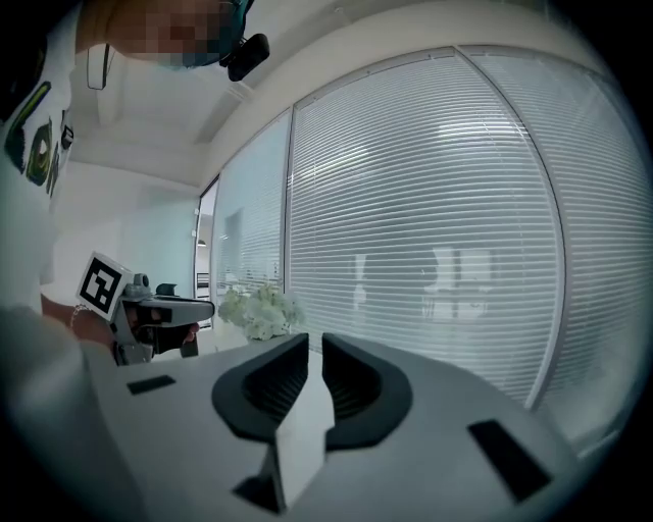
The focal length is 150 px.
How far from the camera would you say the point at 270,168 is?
0.875 metres

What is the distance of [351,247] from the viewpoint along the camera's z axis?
1.854ft

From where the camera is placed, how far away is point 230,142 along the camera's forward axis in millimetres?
1338

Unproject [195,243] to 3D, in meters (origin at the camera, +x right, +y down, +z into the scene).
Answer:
(-1.885, -0.218, 1.859)

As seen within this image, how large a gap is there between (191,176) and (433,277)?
2.998 meters

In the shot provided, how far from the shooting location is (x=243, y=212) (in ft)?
3.322

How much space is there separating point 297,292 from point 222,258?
2.883 ft

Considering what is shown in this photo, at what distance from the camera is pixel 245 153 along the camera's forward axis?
1105mm

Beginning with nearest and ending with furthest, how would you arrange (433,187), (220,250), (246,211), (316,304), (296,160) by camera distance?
(433,187) → (316,304) → (296,160) → (246,211) → (220,250)

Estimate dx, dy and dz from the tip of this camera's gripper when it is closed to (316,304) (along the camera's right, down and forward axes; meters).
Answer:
(-0.027, 0.144, 0.533)

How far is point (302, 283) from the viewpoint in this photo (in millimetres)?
687

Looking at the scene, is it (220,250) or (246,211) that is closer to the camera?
(246,211)

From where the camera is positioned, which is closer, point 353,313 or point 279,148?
point 353,313

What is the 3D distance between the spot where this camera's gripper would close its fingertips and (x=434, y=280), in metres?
0.446

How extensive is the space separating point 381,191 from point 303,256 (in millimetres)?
418

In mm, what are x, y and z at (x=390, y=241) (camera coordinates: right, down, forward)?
(216, -56, 486)

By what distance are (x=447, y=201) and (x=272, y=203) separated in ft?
2.689

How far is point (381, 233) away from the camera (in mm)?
504

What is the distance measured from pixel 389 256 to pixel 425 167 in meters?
0.328

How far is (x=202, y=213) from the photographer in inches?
73.22

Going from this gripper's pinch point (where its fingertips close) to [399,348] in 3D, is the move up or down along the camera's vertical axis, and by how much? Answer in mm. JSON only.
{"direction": "down", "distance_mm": 247}

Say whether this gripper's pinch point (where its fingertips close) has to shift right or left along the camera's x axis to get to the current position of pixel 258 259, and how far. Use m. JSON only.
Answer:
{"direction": "left", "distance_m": 0.385}

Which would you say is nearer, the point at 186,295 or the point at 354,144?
the point at 354,144

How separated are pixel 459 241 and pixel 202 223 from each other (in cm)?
269.2

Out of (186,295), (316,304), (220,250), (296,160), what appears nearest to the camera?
(316,304)

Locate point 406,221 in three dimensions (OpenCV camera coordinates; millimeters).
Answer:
(263, -117, 457)

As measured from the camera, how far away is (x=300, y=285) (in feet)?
2.274
